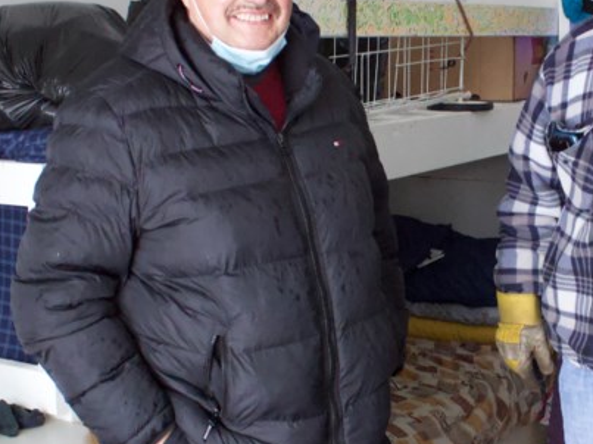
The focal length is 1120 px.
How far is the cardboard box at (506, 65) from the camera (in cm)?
310.5
